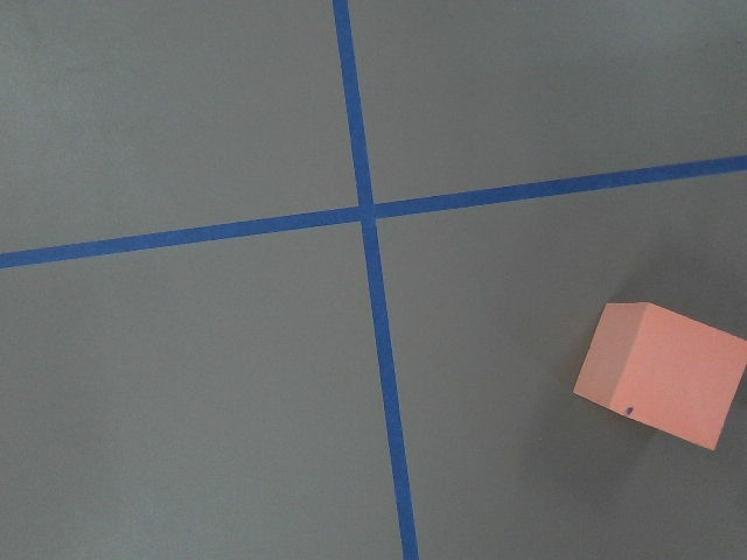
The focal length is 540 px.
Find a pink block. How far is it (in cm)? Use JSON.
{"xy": [660, 368], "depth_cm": 29.0}
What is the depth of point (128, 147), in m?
0.37
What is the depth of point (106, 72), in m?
0.37
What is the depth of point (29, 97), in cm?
37.0
